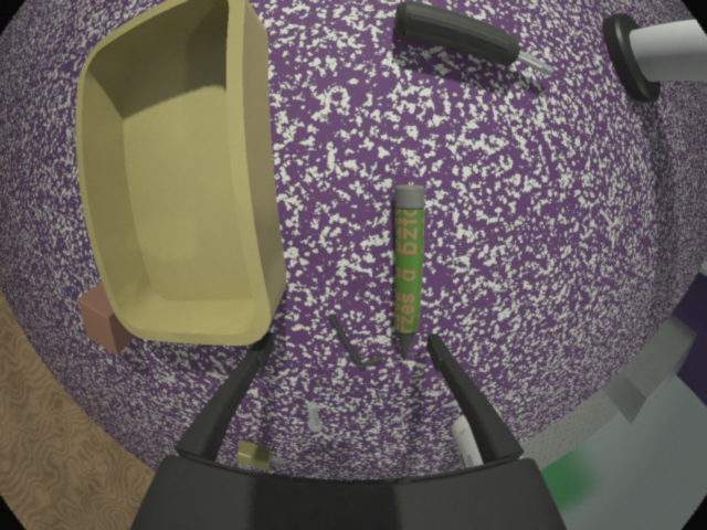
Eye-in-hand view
Query: Is the bolt at pixel x=314, y=421 in front of the marker at pixel x=409, y=262, as seen from the camera? (yes/no)
Result: no
Query: How far is it from the marker at pixel x=409, y=262 over to the bolt at pixel x=314, y=421? Give it in meters.
Result: 0.158m
Query: Which lies at a shorter distance from the camera: the screwdriver at pixel x=461, y=34 or the hex key at pixel x=350, y=347?
Result: the screwdriver
Query: How far apart, point to point, are pixel x=275, y=75 and pixel x=318, y=40? Give it in meters.
Result: 0.031m
